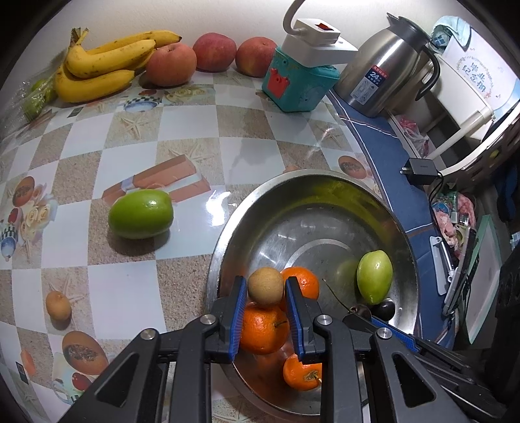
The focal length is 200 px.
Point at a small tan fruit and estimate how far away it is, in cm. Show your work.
Position in the image: (266, 281)
Endpoints: (265, 267), (265, 307)
Span in the image = 307 - 267 = 40 px
True span: about 2.5 cm
Depth = focal length * true span / span in the image = 200 * 2.5 / 40 = 12.5 cm
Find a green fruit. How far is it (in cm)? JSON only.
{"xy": [143, 213], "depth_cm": 11.9}
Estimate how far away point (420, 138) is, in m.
0.385
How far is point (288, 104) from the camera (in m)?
0.237
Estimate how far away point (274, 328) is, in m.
0.119
